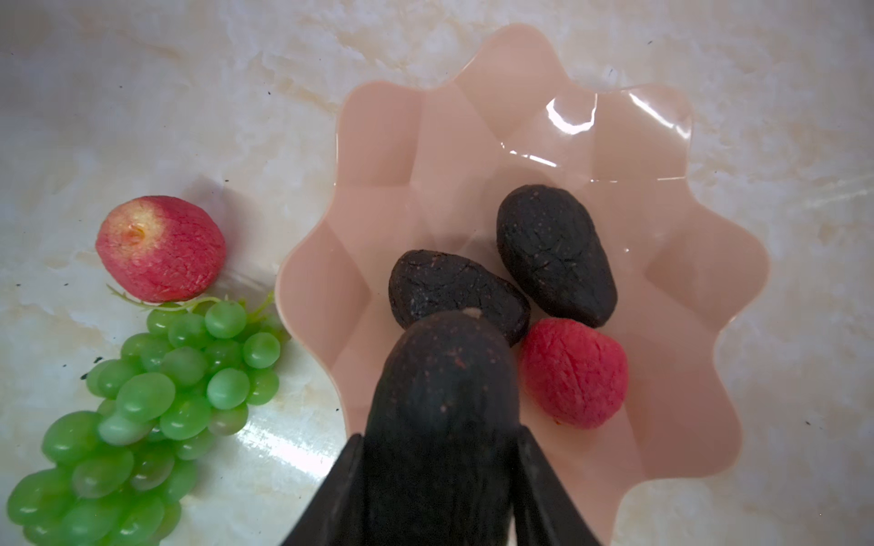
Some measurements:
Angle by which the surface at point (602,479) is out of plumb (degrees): 53
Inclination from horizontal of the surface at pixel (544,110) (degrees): 48
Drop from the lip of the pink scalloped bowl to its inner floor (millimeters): 62
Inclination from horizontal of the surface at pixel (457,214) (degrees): 20
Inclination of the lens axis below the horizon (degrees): 80
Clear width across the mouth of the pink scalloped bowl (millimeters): 232
